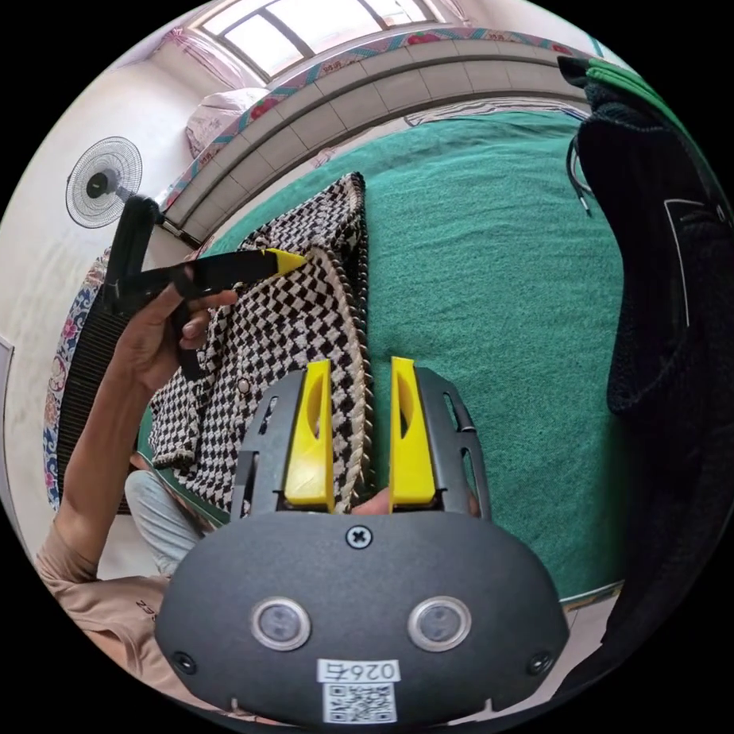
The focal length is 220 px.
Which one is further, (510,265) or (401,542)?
(510,265)

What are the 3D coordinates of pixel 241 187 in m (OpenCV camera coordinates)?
(-0.804, -1.163, 1.043)

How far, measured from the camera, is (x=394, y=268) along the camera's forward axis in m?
0.25

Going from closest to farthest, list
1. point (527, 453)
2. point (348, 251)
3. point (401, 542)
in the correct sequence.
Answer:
point (401, 542) < point (527, 453) < point (348, 251)

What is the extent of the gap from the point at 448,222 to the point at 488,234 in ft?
0.18

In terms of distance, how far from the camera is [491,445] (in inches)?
6.08

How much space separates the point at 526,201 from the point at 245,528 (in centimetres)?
39.5

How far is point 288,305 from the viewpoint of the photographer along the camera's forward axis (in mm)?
280

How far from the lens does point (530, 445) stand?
0.14 m

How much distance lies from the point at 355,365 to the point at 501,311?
145 mm

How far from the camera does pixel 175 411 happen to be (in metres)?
0.36

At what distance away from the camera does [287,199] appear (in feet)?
1.53

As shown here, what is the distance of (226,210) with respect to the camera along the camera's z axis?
117.0cm

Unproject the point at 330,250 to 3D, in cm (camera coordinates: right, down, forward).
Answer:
(-4.3, -14.0, 24.8)

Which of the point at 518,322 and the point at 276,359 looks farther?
the point at 276,359

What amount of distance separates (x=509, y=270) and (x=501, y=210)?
10.8cm

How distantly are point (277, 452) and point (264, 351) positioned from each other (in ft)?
0.83

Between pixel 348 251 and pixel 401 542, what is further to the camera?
pixel 348 251

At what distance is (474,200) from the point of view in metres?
0.24

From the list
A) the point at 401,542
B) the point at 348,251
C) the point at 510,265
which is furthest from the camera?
the point at 348,251

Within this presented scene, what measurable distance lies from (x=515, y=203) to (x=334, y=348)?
303mm

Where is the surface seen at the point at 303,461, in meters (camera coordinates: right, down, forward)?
(-0.021, 0.031, 0.069)

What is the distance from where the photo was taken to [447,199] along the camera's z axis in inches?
10.08
